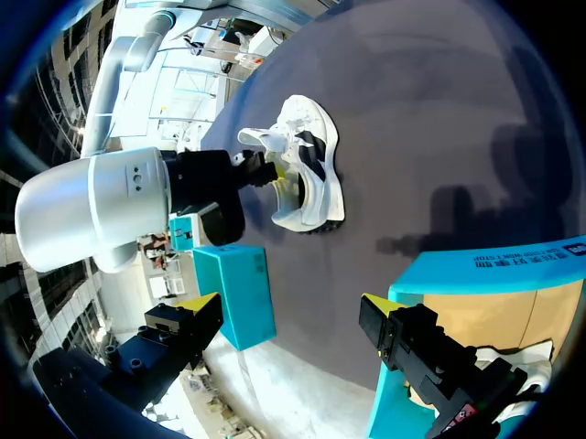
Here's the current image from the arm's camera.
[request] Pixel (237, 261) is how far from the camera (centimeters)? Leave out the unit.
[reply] 49.3
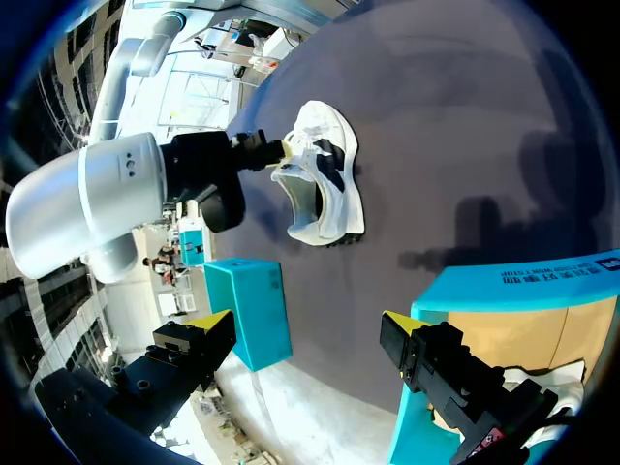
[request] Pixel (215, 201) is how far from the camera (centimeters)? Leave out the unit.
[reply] 20.4
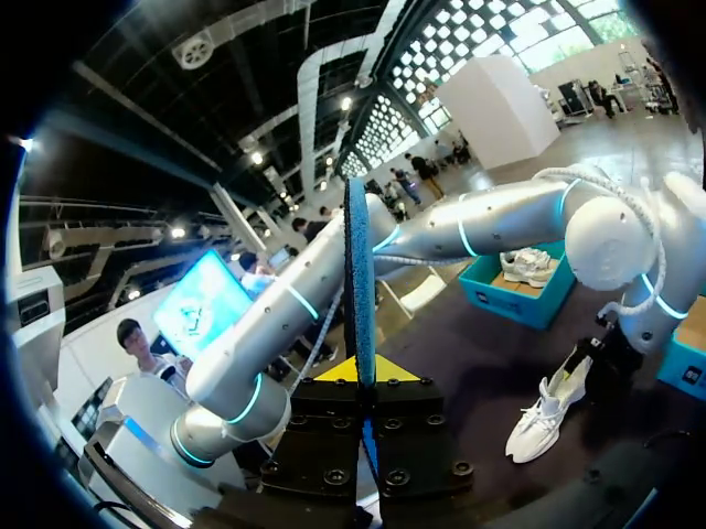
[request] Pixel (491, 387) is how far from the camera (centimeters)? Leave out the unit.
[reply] 52.0
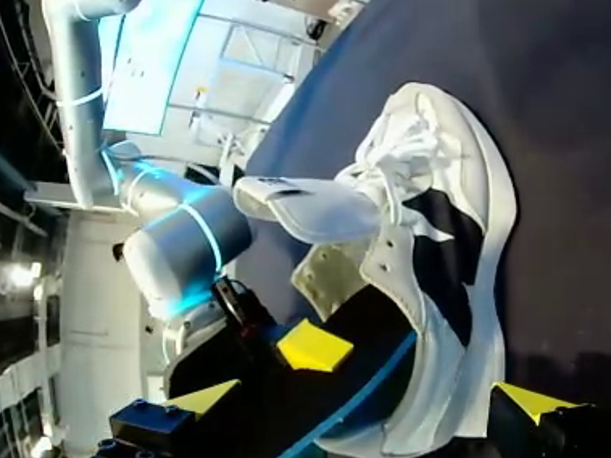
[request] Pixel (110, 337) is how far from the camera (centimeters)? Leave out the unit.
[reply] 613.2
